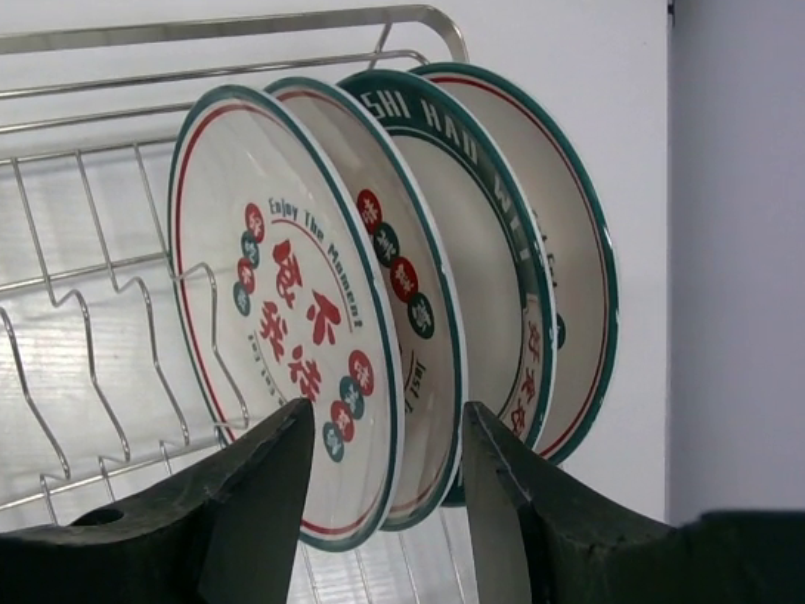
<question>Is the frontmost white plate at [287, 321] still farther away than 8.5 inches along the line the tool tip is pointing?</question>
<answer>no</answer>
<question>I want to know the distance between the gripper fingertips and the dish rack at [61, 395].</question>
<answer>10.0 inches.</answer>
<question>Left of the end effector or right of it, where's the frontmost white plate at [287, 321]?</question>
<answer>Left!</answer>
